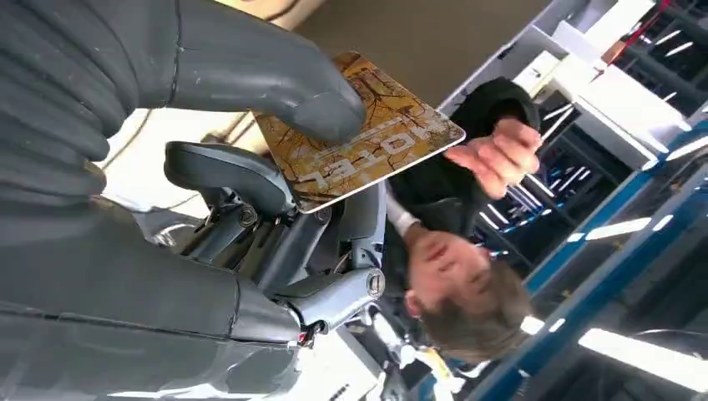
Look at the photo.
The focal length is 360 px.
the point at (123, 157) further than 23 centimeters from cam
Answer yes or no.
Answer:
yes
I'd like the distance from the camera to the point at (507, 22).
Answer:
35.4 centimeters
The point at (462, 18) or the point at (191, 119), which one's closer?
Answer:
the point at (462, 18)
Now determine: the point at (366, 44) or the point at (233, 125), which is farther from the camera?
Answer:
the point at (233, 125)
